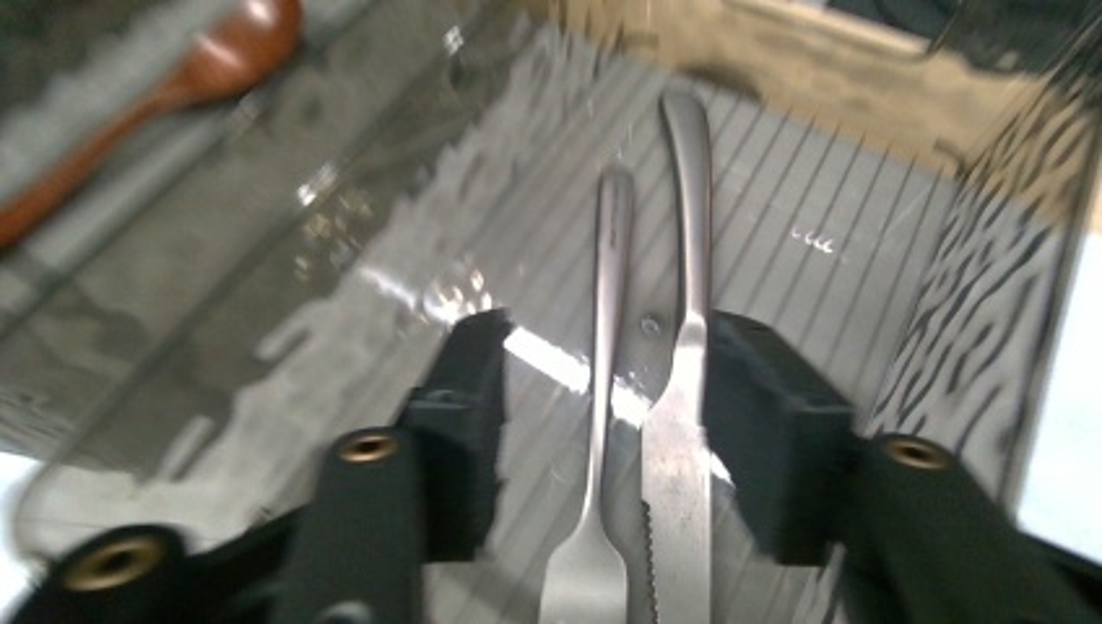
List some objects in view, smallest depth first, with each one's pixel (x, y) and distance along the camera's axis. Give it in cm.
1. silver fork: [586, 575]; 16.0 cm
2. silver knife: [674, 453]; 17.3 cm
3. brown wooden spoon: [230, 58]; 23.6 cm

